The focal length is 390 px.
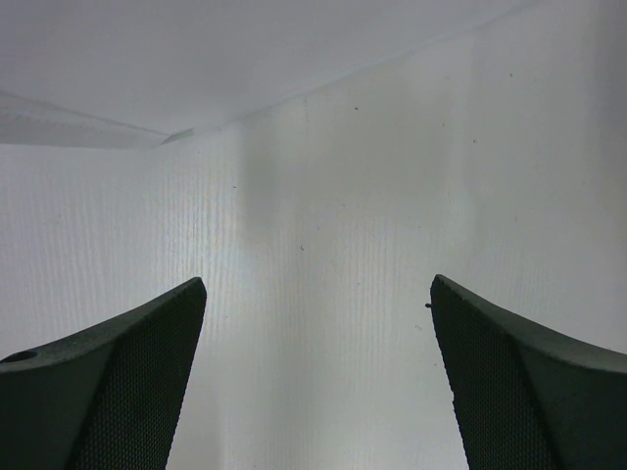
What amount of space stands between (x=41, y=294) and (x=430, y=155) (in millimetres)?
304

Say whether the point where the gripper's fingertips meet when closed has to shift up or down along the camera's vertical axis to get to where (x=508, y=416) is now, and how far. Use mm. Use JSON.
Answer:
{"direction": "down", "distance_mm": 23}

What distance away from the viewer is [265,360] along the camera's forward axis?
1.002 feet

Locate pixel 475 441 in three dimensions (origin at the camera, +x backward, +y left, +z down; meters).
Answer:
(-0.106, -0.044, 0.057)

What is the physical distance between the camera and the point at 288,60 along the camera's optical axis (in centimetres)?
26.8

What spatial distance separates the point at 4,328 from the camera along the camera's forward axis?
272 mm

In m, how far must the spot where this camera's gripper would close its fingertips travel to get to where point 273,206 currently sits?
0.145

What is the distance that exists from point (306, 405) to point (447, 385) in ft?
0.408

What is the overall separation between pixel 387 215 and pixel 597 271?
0.202 m

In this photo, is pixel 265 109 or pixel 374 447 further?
pixel 374 447

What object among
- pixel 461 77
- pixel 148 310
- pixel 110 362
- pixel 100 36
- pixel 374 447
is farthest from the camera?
pixel 374 447

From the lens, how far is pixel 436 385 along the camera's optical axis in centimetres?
33.2

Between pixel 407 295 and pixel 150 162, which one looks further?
pixel 407 295

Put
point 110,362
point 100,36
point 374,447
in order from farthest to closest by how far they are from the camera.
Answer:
point 374,447 > point 100,36 > point 110,362

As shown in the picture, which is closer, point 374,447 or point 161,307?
point 161,307

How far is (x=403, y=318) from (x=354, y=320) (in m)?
0.041

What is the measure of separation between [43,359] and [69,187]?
0.762 ft

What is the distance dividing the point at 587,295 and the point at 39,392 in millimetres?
397

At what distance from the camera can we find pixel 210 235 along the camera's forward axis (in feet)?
0.925

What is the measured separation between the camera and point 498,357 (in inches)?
3.63

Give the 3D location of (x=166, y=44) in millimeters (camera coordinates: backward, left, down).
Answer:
(-255, 103, -129)

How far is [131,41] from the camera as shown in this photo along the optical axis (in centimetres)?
25.2

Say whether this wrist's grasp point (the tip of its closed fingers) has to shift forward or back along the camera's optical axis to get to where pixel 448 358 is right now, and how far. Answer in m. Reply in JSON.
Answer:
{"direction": "back", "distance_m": 0.021}

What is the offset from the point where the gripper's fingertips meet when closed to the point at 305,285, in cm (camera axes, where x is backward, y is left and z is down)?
(-15.0, 0.9, 1.9)

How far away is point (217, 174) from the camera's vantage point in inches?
10.84

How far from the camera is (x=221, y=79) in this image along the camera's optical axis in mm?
264

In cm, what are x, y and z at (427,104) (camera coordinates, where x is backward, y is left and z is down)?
(-28.8, -8.2, -10.0)
